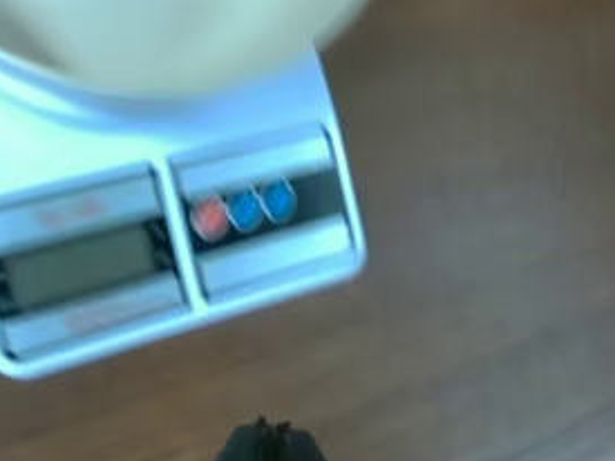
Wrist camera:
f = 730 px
Q1. Tell me the distance from the viewpoint to the spot at pixel <390, 198>. A rough figure will do.
A1. Approximately 33 centimetres.

Q2. Tell me the distance from the viewpoint to the spot at pixel <582, 307>. A rough figure will do.
A2. Approximately 36 centimetres.

Q3. Tell me the distance from the viewpoint to the spot at pixel <553, 316>. A rough figure will do.
A3. Approximately 35 centimetres.

Q4. Tell me the distance from the viewpoint to the spot at pixel <211, 50>. A rough figure will do.
A4. Approximately 25 centimetres.

Q5. Tell me the distance from the viewpoint to the spot at pixel <493, 1>. A rough figure will do.
A5. Approximately 36 centimetres.

Q6. Tell me the distance from the viewpoint to the spot at pixel <329, 455>. A rough figure will do.
A6. Approximately 30 centimetres.

Q7. Report the depth value at the spot at pixel <296, 186>. A rough figure will do.
A7. 29 centimetres, roughly.

